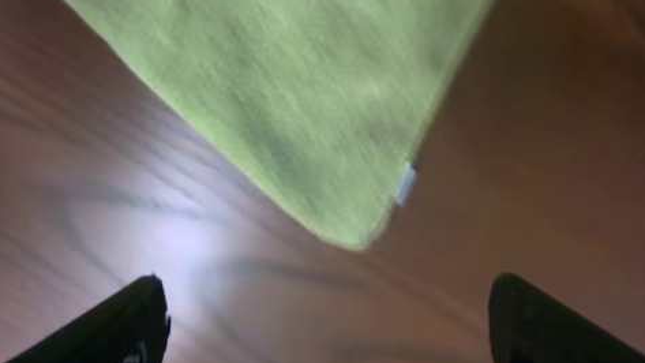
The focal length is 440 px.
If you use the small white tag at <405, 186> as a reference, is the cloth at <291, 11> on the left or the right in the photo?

Left.

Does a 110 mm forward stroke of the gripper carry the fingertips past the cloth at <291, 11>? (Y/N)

N.

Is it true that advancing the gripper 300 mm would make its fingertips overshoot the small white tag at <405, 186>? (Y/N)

Y.

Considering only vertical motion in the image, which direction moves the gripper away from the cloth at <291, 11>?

Down.

